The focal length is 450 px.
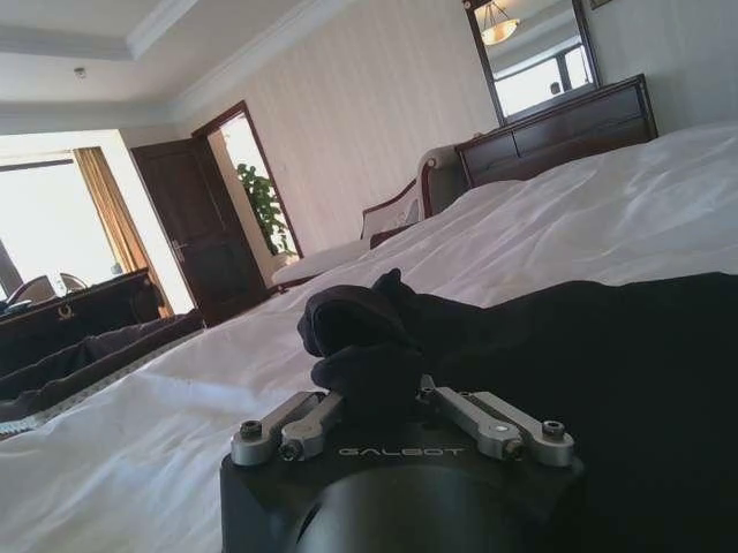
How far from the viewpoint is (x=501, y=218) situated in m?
0.834

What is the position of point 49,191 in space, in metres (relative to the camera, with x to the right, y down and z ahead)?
(-3.035, -0.860, 4.323)

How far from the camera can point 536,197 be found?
93.7 centimetres

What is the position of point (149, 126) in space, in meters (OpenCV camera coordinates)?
(-2.195, -1.588, 4.603)

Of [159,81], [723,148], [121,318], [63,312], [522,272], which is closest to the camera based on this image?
[522,272]

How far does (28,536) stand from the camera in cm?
31.0

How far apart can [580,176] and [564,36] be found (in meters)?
2.456

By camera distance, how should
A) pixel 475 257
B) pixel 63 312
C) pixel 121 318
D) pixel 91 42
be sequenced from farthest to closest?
1. pixel 91 42
2. pixel 121 318
3. pixel 63 312
4. pixel 475 257

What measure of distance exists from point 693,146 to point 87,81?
4.302 meters

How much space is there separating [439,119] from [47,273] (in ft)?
12.359

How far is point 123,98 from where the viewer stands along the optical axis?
4284 millimetres

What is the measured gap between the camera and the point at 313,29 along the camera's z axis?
3.806 m

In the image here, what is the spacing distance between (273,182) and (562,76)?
2.752m

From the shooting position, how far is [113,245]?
4.656 m

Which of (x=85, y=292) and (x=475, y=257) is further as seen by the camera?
(x=85, y=292)

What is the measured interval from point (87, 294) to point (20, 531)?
281.1cm

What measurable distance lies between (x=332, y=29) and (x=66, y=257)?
3.257m

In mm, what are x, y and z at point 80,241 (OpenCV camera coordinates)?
(-2805, -390, 4442)

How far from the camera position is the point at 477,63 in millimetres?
3261

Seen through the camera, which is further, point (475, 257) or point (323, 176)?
point (323, 176)

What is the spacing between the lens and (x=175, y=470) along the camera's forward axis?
0.326 m

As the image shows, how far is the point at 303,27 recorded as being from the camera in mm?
3818

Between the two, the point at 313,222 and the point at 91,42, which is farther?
the point at 313,222
